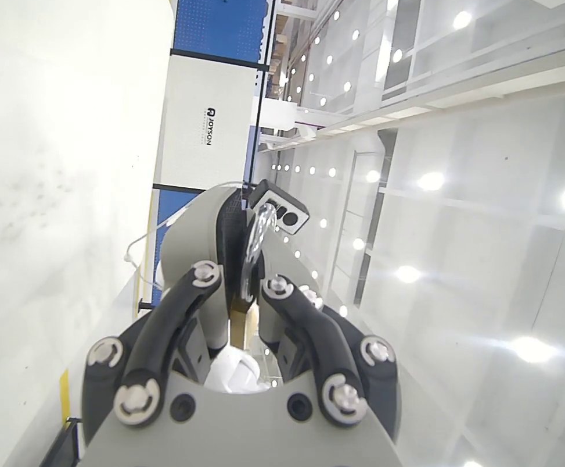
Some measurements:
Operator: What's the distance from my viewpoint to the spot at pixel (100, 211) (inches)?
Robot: 14.0 in
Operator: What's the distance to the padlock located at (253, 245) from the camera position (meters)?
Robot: 0.112 m
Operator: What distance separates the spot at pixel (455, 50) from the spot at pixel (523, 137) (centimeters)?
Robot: 147.0 cm
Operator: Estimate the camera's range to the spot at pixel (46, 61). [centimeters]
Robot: 18.5 cm
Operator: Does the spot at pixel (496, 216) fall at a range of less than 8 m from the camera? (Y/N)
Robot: Y
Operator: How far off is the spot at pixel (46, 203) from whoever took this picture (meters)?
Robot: 0.225 m
